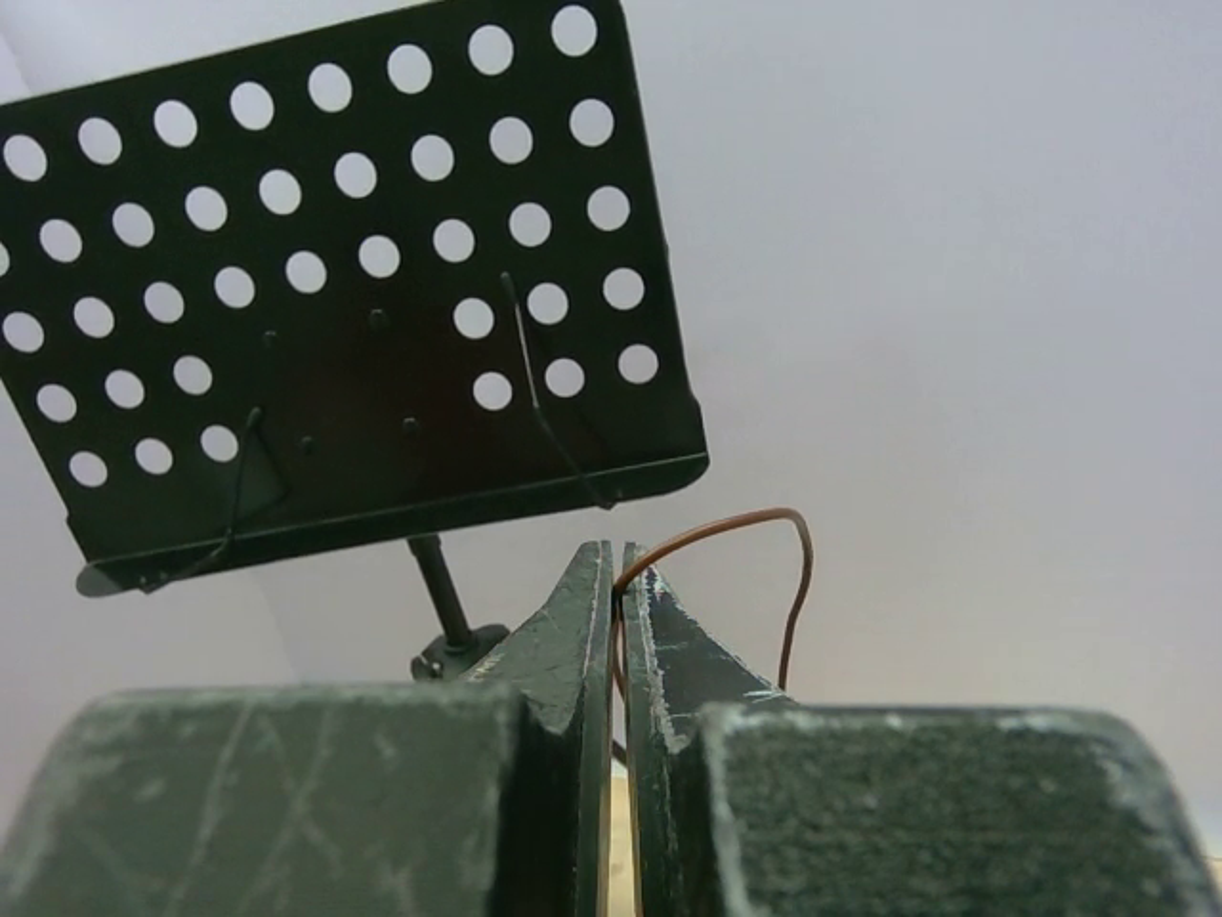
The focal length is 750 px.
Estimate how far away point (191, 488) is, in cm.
45.7
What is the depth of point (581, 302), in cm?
41.4
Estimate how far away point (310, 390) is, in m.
0.436
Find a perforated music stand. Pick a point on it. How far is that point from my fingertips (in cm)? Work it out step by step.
Where the fingertips would meet: pixel (619, 560), depth ≈ 14.9 cm
Perforated music stand: pixel (337, 295), depth ≈ 41.7 cm
Forward = object depth - fingertip depth = 41.7 - 14.9 = 26.8 cm
Right of the fingertips ≈ -16.0 cm
Down from the fingertips ≈ -11.5 cm
Total distance = √(forward² + right² + down²) = √(26.8² + (-16.0)² + (-11.5)²) = 33.3 cm
